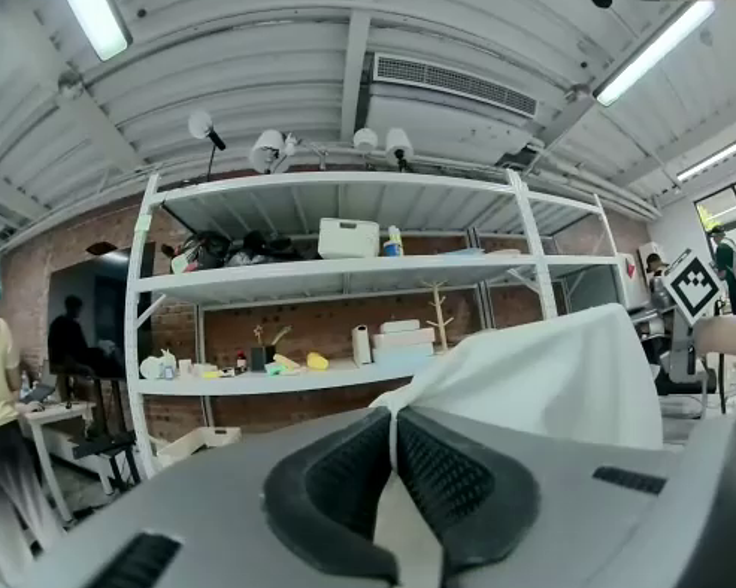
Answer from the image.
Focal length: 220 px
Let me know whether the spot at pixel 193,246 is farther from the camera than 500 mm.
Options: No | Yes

Yes

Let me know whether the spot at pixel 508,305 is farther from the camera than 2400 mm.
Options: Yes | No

No

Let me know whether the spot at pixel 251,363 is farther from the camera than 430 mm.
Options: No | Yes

Yes

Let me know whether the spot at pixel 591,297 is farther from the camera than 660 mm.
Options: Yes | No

Yes

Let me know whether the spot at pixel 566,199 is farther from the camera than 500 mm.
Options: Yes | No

Yes

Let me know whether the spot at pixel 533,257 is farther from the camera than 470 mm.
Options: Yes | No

Yes

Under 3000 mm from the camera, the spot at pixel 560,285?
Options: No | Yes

Yes

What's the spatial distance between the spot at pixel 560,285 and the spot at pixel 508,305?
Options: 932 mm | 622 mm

622 mm

